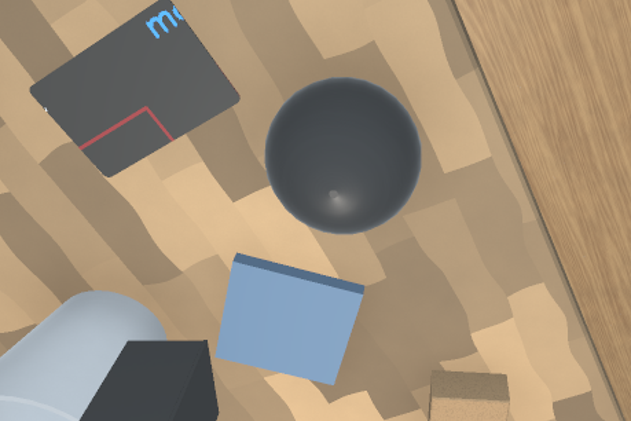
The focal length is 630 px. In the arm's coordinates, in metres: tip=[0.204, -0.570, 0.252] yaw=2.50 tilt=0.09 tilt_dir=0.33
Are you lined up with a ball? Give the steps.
Ball: pixel (342, 156)
Going straight down, the gripper lands at: (439, 65)
Offset right in the picture: about -0.036 m
Offset up in the picture: about -0.016 m
Picture right, in the arm's axes = (cos(yaw), sin(yaw)) = (cos(2.50), sin(2.50)) = (-0.801, 0.598)
Picture up, in the arm's axes = (-sin(yaw), cos(yaw)) = (-0.598, -0.801)
Move = offset right * picture right + offset up * picture up = -0.036 * (-0.801, 0.598) + (-0.016) * (-0.598, -0.801) = (0.038, -0.009) m
Target = tip + move = (0.204, -0.570) + (0.038, -0.009) = (0.242, -0.579) m
Length of the move = sqrt(0.038^2 + (-0.009)^2) = 0.039 m
Lined up (within 0.02 m)? 0.039 >= 0.02, so no
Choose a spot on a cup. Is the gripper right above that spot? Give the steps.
Cup: pixel (48, 381)
Going straight down, the gripper lands at: (439, 65)
Offset right in the picture: about -0.170 m
Offset up in the picture: about -0.125 m
Picture right, in the arm's axes = (cos(yaw), sin(yaw)) = (cos(2.50), sin(2.50)) = (-0.801, 0.598)
Picture up, in the arm's axes = (-sin(yaw), cos(yaw)) = (-0.598, -0.801)
Move = offset right * picture right + offset up * picture up = -0.170 * (-0.801, 0.598) + (-0.125) * (-0.598, -0.801) = (0.211, -0.002) m
Target = tip + move = (0.204, -0.570) + (0.211, -0.002) = (0.415, -0.572) m
Length of the move = sqrt(0.211^2 + (-0.002)^2) = 0.211 m
Lined up (within 0.02 m)? 0.211 >= 0.02, so no
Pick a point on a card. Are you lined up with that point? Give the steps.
Card: pixel (136, 90)
Going straight down, the gripper lands at: (439, 65)
Offset right in the picture: about -0.139 m
Offset up in the picture: about -0.014 m
Picture right, in the arm's axes = (cos(yaw), sin(yaw)) = (cos(2.50), sin(2.50)) = (-0.801, 0.598)
Picture up, in the arm's axes = (-sin(yaw), cos(yaw)) = (-0.598, -0.801)
Move = offset right * picture right + offset up * picture up = -0.139 * (-0.801, 0.598) + (-0.014) * (-0.598, -0.801) = (0.120, -0.072) m
Target = tip + move = (0.204, -0.570) + (0.120, -0.072) = (0.324, -0.642) m
Length of the move = sqrt(0.120^2 + (-0.072)^2) = 0.140 m
Lined up (within 0.02 m)? 0.140 >= 0.02, so no
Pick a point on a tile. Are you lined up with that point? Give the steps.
Tile: pixel (288, 319)
Going straight down, the gripper lands at: (439, 65)
Offset right in the picture: about -0.078 m
Offset up in the picture: about -0.143 m
Picture right, in the arm's axes = (cos(yaw), sin(yaw)) = (cos(2.50), sin(2.50)) = (-0.801, 0.598)
Picture up, in the arm's axes = (-sin(yaw), cos(yaw)) = (-0.598, -0.801)
Move = offset right * picture right + offset up * picture up = -0.078 * (-0.801, 0.598) + (-0.143) * (-0.598, -0.801) = (0.148, 0.068) m
Target = tip + move = (0.204, -0.570) + (0.148, 0.068) = (0.352, -0.502) m
Length of the move = sqrt(0.148^2 + 0.068^2) = 0.163 m
Lined up (within 0.02 m)? 0.163 >= 0.02, so no
